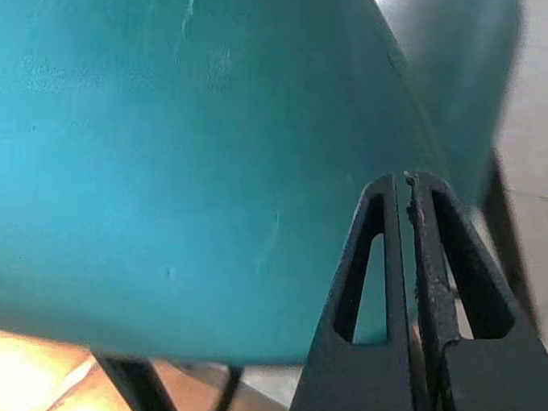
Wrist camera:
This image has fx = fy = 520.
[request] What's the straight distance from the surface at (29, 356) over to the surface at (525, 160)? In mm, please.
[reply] about 1165 millimeters
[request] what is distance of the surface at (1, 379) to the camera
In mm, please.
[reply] about 1190 millimeters
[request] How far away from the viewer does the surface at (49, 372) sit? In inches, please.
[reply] about 45.3 inches
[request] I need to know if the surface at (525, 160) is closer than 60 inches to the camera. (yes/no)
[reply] yes
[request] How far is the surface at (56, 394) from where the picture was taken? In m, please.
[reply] about 1.097 meters
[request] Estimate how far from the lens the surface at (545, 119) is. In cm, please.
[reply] about 115.8 centimeters
